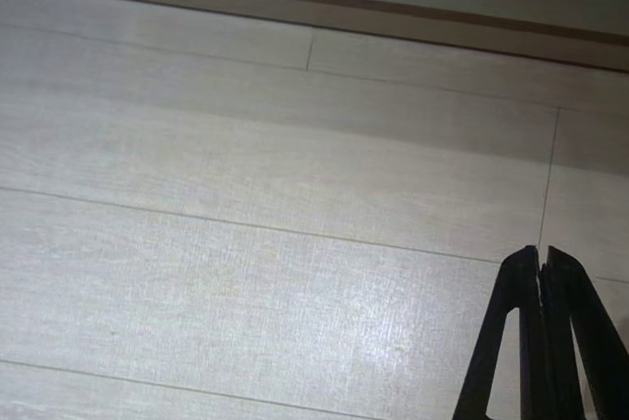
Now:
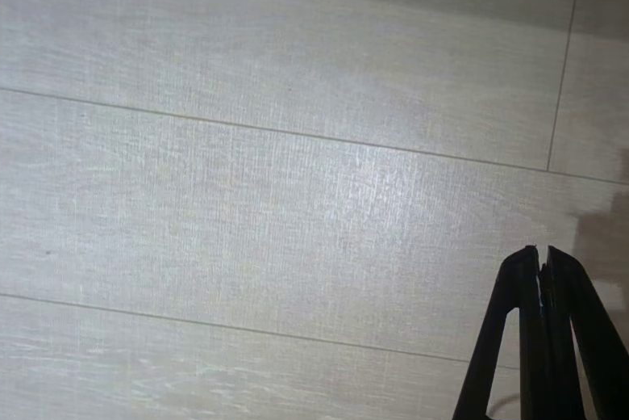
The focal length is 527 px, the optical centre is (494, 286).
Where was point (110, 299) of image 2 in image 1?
[157, 374]
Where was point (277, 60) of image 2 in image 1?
[324, 183]
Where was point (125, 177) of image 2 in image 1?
[190, 271]
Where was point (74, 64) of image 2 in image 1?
[167, 186]
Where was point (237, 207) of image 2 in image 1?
[279, 296]
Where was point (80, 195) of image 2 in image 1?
[149, 285]
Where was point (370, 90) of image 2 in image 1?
[395, 205]
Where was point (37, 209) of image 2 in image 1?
[112, 297]
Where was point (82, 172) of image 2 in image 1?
[155, 267]
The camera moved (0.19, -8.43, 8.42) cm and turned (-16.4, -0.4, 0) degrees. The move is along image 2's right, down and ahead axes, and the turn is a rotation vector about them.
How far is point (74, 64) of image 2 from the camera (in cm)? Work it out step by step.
Match in image 1: (167, 186)
Lens distortion: small
With the camera's turn undone = (167, 186) rotated by (16.4, 0.4, 0) degrees = (139, 17)
Parallax in x = 139 - 74 = 65 px
Pixels from centre = 139 - 494 = -355 px
Depth = (focal length × move right - pixels from centre × move ahead) / parallax = (527 × 0.19 - (-355) × 8.42) / 65 = (100.13 - (-2989.1)) / 65 = 3089.23 / 65 = 47.5 cm
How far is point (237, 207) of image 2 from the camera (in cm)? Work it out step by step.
Match in image 1: (279, 296)
Lens distortion: small
With the camera's turn undone = (279, 296) rotated by (16.4, 0.4, 0) degrees = (276, 142)
Parallax in y = 142 - 207 = -65 px
Pixels from centre = 142 - 286 = -144 px
Depth = (focal length × move down - pixels from centre × move ahead) / parallax = (527 × (-8.43) - (-144) × 8.42) / (-65) = (-4442.61 - (-1212.48)) / (-65) = -3230.13 / (-65) = 49.7 cm
